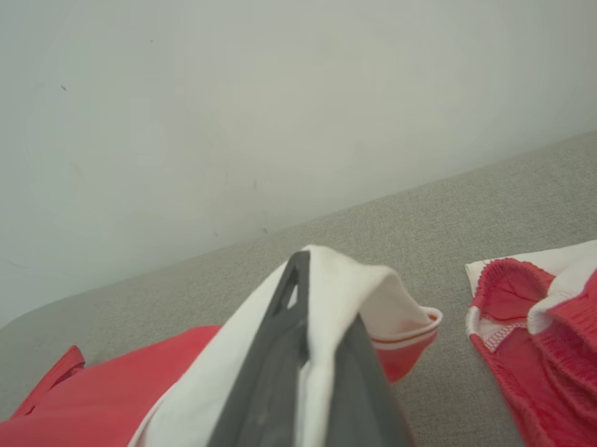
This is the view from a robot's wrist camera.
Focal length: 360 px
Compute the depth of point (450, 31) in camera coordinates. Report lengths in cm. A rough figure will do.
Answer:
41 centimetres from the camera.
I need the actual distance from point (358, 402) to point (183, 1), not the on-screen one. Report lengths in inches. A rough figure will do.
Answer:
Close to 20 inches.
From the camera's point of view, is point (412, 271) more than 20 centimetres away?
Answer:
yes
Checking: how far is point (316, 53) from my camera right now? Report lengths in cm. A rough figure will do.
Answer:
It's 45 centimetres away.
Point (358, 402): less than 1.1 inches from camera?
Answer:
no
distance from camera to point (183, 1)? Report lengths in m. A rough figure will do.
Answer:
Somewhere near 0.44 metres.
